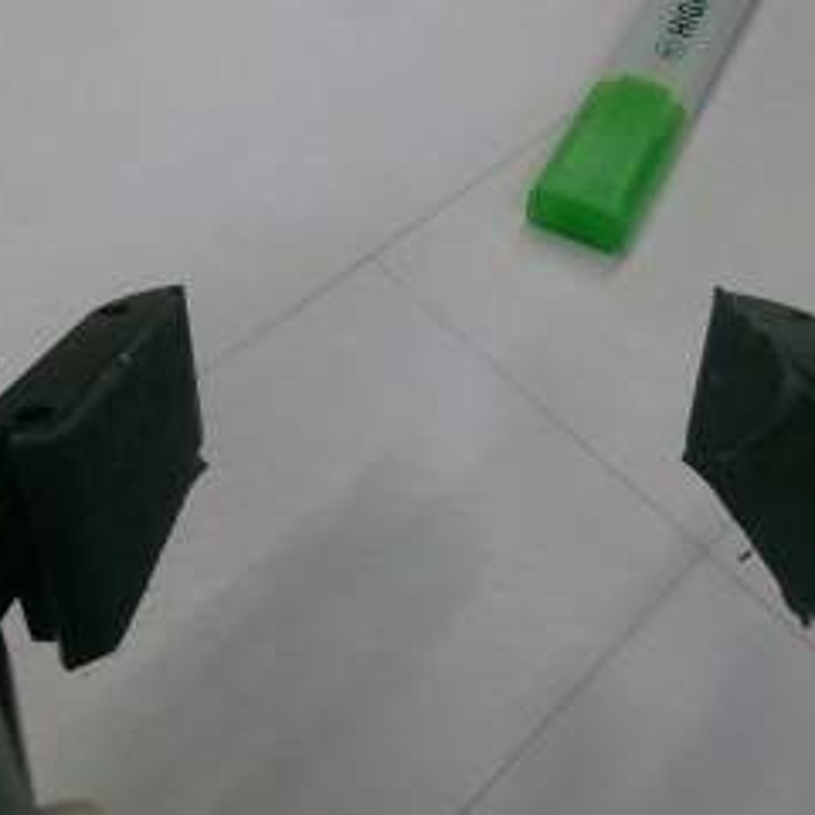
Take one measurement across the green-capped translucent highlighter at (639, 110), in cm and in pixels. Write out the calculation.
True span ≈ 2.2 cm
Endpoints: (597, 88), (681, 132)
Apparent span = sqrt((681 - 597)^2 + (132 - 88)^2) = 95 px
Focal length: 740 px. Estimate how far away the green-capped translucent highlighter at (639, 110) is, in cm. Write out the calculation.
Distance from the camera = focal length * true span / apparent span = 740 * 2.2 / 95 = 17.1 cm
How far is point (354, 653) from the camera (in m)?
0.12
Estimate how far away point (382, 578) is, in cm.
12.9
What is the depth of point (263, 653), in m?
0.12
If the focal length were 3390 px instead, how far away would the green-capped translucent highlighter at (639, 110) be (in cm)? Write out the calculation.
Distance from the camera = focal length * true span / apparent span = 3390 * 2.2 / 95 = 78.5 cm
